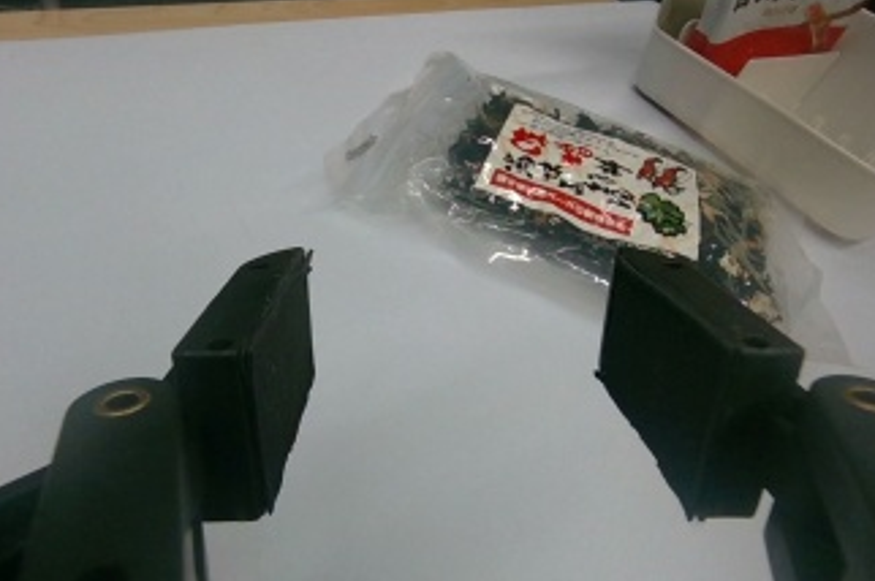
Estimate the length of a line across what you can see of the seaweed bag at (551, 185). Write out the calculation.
Actual span ≈ 27.6 cm
Endpoints: (371, 116), (815, 287)
Span in pixels = sqrt((815 - 371)^2 + (287 - 116)^2) = 476 px
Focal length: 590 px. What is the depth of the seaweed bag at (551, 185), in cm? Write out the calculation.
Distance = focal length * actual span / span in pixels = 590 * 27.6 / 476 = 34.2 cm
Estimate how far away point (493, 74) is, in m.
0.44
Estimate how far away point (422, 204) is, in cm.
30.5
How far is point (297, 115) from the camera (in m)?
0.35
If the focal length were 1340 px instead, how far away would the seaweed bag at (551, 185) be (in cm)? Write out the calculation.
Distance = focal length * actual span / span in pixels = 1340 * 27.6 / 476 = 77.7 cm
